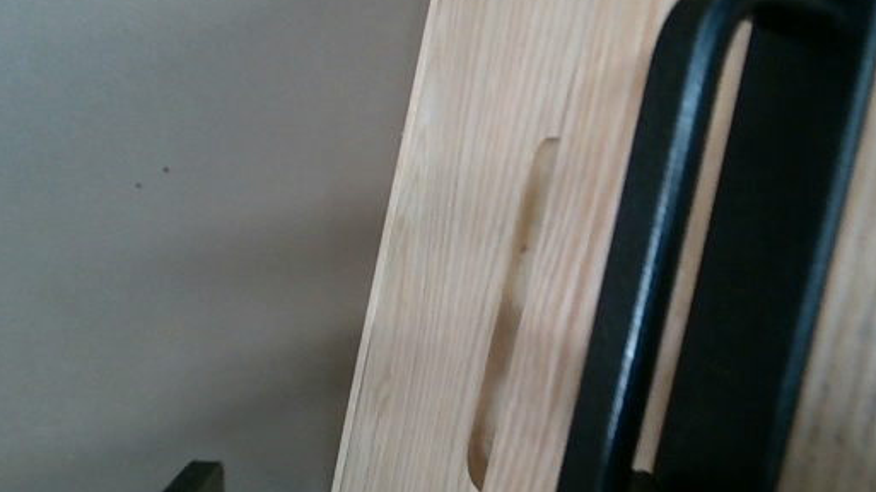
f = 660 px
Distance from the fingertips to the handle: 8.2 cm.
For the arm to point straight at the slot cut-out, its up/down shift in the gripper's own frame is 1.7 cm up.
The slot cut-out has a depth from the camera of 22.0 cm.
Horizontally, the slot cut-out is offset from the gripper to the right.
